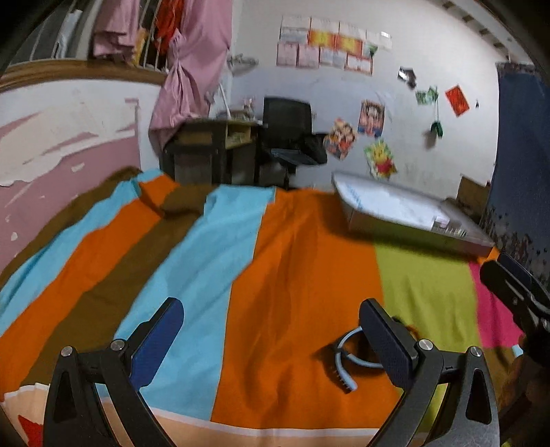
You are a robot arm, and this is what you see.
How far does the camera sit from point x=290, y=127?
Its depth is about 1.65 metres.
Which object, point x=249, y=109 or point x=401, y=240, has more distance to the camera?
Point x=249, y=109.
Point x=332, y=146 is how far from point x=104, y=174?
That's roughly 1.93 metres.
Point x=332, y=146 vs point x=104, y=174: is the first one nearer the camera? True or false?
False
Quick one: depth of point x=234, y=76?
Depth: 1.65 metres.
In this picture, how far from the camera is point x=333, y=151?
That's 1.93 metres.
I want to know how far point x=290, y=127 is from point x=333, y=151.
Just about 0.54 metres.
